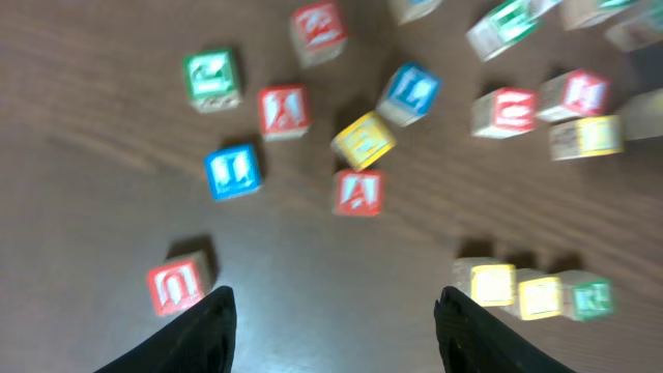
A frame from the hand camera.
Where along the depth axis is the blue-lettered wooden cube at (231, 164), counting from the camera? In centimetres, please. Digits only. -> 22.4
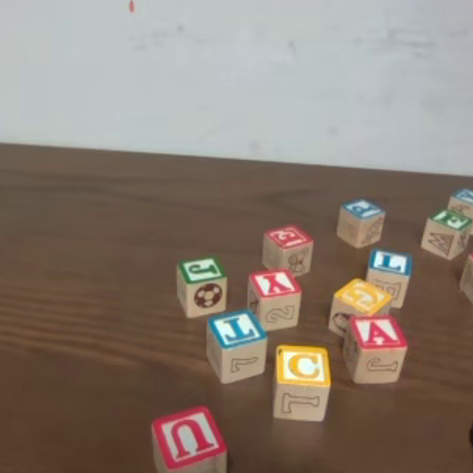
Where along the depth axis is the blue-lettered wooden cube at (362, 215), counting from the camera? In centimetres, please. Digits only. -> 44.4
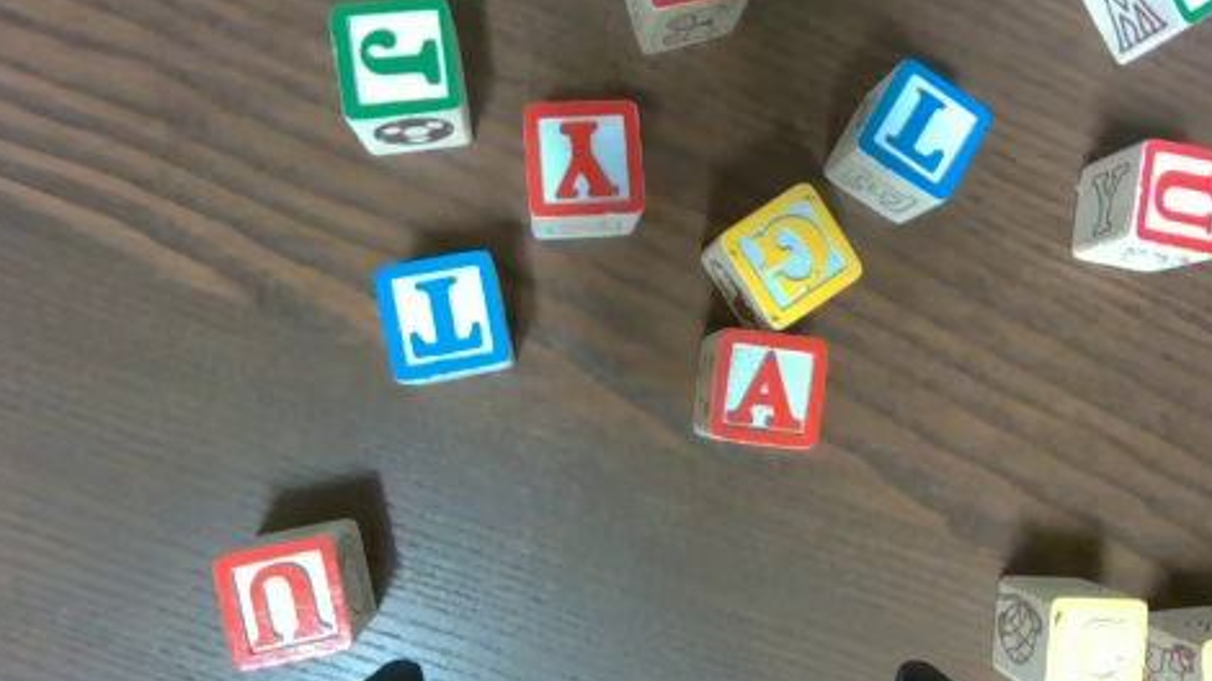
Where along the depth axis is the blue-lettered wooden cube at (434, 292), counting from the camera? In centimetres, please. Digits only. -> 21.5
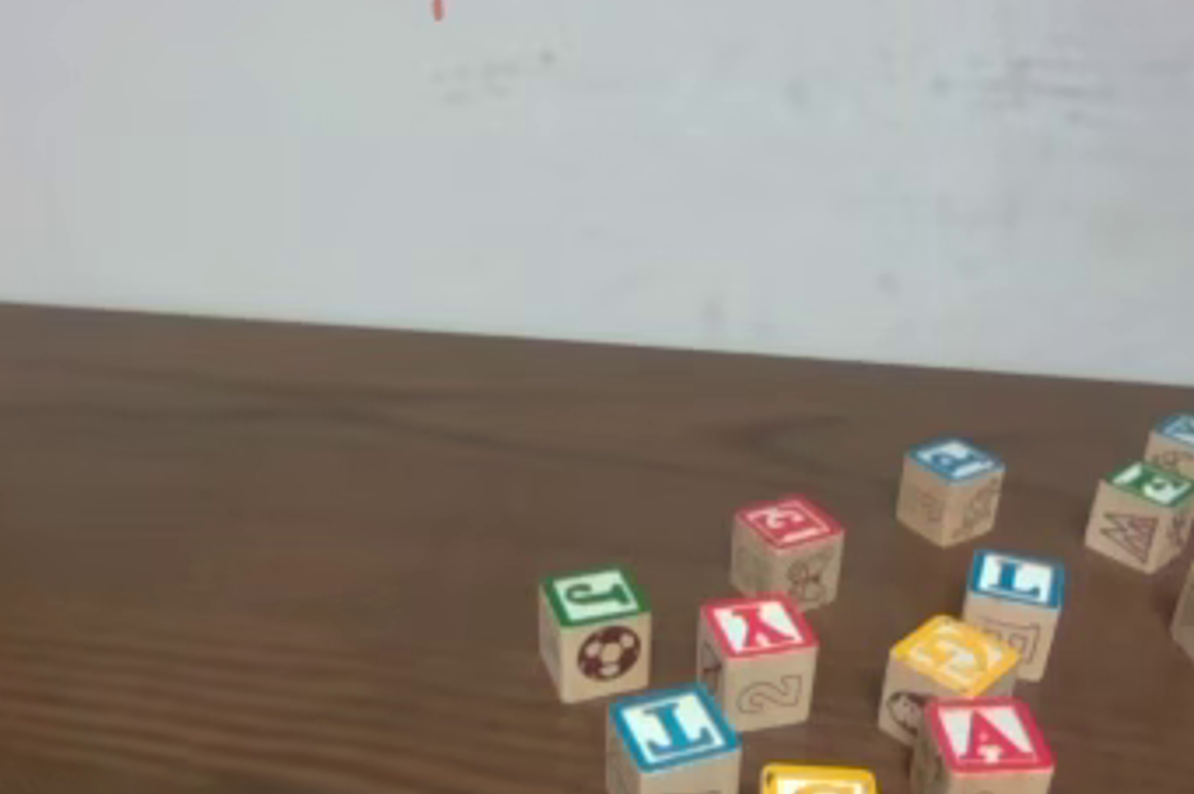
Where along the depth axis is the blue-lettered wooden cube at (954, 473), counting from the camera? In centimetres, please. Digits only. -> 44.4
